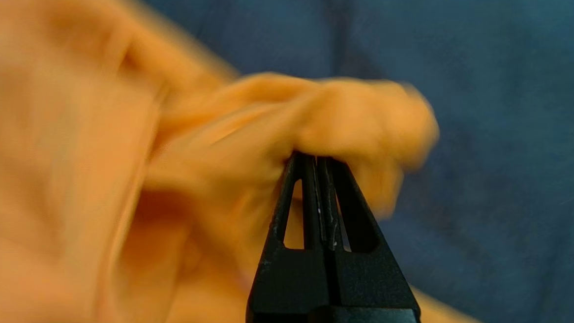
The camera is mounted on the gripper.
Estimate the distance between the camera and the sheet at pixel (511, 108). Tell me briefly.
Answer: The sheet at pixel (511, 108) sits about 14.9 centimeters away.
Does the spot at pixel (393, 218) lie beyond 9 centimeters of the camera?
Answer: yes
Which object has the greater depth, the spot at pixel (159, 186) or the spot at pixel (468, 154)? Tell me briefly.
Answer: It would be the spot at pixel (468, 154).
